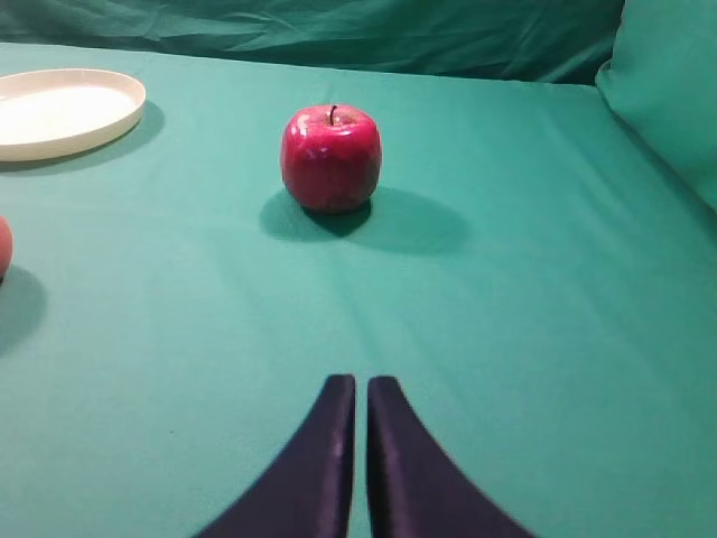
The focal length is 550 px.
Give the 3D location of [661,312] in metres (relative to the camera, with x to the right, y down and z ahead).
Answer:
(0.185, 0.030, 0.347)

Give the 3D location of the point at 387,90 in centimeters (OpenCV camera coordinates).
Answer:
(3.1, -19.6, 63.3)

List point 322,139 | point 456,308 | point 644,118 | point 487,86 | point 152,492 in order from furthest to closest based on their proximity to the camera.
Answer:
1. point 487,86
2. point 644,118
3. point 322,139
4. point 456,308
5. point 152,492

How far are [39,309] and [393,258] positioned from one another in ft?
0.718

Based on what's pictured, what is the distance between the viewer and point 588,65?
698mm

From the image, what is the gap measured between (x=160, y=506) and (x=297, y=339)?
0.110 metres

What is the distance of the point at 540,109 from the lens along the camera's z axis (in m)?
0.598

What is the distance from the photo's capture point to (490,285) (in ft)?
1.186

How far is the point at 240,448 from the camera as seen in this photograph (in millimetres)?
262

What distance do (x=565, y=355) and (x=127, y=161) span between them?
377 millimetres

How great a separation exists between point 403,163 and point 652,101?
24.3cm

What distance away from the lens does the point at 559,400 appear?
0.290m

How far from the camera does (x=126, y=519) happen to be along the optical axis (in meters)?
0.234

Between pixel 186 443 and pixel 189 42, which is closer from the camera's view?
pixel 186 443

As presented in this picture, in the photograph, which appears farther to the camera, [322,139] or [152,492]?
[322,139]

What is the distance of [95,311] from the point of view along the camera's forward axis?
331 mm

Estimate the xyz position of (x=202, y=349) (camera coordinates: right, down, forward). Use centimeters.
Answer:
(-8.7, 4.7, 30.9)

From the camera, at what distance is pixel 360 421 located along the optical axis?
0.277 meters

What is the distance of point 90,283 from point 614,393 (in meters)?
0.311

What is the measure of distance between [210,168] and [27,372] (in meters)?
0.230

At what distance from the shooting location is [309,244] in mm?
390

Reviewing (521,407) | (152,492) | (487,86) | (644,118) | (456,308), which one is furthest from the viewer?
(487,86)

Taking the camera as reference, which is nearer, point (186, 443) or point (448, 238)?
point (186, 443)
